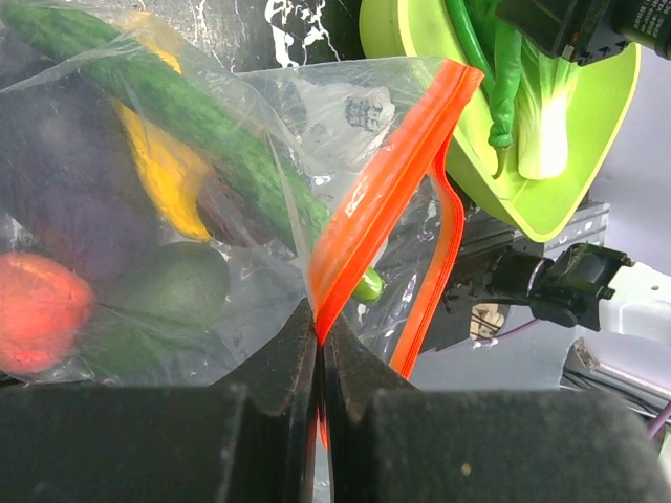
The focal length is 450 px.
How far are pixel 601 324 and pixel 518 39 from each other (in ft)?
0.973

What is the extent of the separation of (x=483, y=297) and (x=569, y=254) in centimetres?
11.7

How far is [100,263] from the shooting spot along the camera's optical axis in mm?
268

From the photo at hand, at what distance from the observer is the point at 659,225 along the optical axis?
2.272ft

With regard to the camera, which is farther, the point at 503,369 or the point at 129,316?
the point at 503,369

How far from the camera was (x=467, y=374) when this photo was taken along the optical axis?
0.620m

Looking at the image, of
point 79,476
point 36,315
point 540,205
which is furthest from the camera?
point 540,205

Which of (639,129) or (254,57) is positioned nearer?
(254,57)

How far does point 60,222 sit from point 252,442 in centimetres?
28.0

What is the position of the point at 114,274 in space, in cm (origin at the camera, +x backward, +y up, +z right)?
(-26.6, -1.3, -13.2)

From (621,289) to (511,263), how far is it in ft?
0.423

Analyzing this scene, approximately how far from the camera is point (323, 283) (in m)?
0.115

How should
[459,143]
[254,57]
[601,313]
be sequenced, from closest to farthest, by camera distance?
[254,57] < [459,143] < [601,313]

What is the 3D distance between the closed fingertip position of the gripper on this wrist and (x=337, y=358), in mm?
55

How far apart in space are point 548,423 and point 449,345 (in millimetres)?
569

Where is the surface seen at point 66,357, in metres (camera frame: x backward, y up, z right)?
(-0.268, -0.064, -0.162)

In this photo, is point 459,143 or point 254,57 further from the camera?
point 459,143

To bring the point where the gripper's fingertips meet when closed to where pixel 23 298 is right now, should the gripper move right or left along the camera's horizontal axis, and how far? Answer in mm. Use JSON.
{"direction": "left", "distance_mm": 176}

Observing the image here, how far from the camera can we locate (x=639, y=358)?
0.759 metres

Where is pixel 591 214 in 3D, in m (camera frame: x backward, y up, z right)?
(-0.730, 0.060, 0.411)

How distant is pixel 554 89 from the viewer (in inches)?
18.50

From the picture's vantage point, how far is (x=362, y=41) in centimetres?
37.7

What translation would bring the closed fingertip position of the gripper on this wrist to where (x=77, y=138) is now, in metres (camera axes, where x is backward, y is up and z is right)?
(-0.104, 0.083, -0.142)

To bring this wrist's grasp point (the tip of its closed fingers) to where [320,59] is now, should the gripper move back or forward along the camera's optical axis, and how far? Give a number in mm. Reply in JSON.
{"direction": "forward", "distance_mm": 223}

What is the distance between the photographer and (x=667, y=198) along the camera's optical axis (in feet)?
2.220

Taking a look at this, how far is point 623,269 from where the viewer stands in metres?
0.466

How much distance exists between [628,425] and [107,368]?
29.1cm
